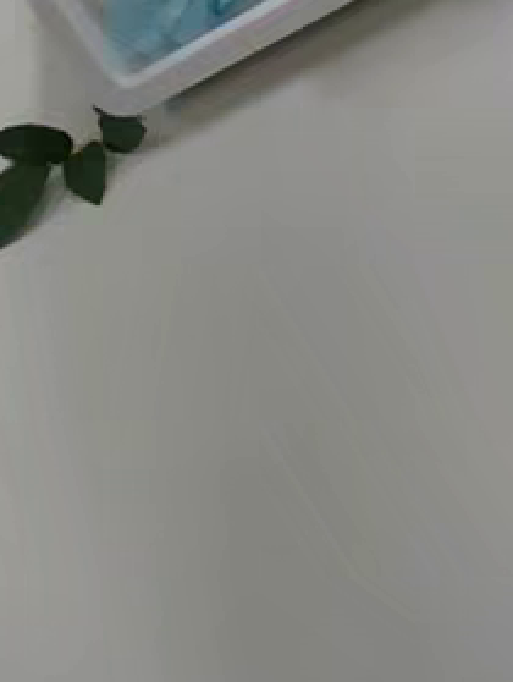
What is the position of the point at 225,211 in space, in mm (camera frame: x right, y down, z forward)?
(-17, -72, 529)

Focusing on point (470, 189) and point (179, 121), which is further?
point (179, 121)

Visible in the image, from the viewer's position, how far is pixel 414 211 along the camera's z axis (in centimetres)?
46.7

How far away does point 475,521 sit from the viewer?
1.196 feet

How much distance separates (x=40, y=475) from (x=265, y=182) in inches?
7.76

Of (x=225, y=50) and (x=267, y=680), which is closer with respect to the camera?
(x=267, y=680)

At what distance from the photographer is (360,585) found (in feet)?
1.211

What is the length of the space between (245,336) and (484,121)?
16.2 cm

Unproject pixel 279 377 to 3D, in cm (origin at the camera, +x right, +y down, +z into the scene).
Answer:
(1.0, 1.6, 44.4)

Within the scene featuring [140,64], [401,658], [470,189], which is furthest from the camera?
[140,64]

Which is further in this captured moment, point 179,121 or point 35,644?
point 179,121

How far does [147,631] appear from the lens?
39.8cm

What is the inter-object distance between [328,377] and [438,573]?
0.106 meters

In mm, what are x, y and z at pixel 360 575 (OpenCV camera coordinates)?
(39, 88, 372)

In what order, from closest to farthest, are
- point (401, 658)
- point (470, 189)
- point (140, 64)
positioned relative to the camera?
1. point (401, 658)
2. point (470, 189)
3. point (140, 64)

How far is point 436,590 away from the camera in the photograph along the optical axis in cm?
35.6

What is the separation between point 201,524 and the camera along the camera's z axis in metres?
0.417

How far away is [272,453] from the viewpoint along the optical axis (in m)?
0.422

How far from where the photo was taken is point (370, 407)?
16.26 inches

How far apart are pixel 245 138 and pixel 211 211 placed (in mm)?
56

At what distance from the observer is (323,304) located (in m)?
0.458

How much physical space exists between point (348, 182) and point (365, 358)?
11.3 centimetres

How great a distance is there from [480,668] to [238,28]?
1.239 feet
